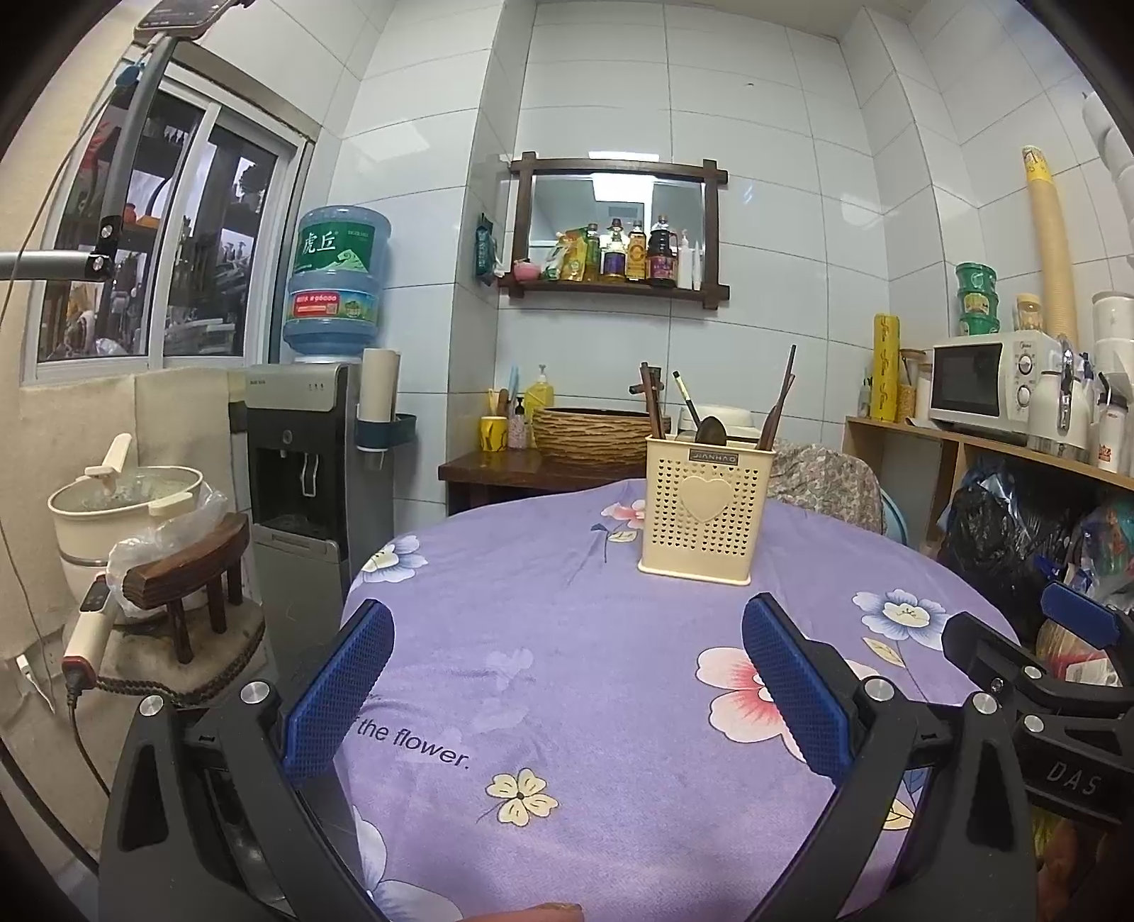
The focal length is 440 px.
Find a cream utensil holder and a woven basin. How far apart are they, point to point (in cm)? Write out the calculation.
Cream utensil holder: pixel (706, 494), depth ≈ 44.8 cm
Woven basin: pixel (585, 437), depth ≈ 104.6 cm
Offset in the image plane ≈ 15.6 cm
Depth offset = 104.6 − 44.8 = 59.8 cm
Straight-line distance = √(offset in the image plane² + depth offset²) = √(15.6² + 59.8²) = 61.8 cm
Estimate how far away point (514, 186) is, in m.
1.31
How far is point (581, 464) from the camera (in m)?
1.09
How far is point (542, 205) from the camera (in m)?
1.35
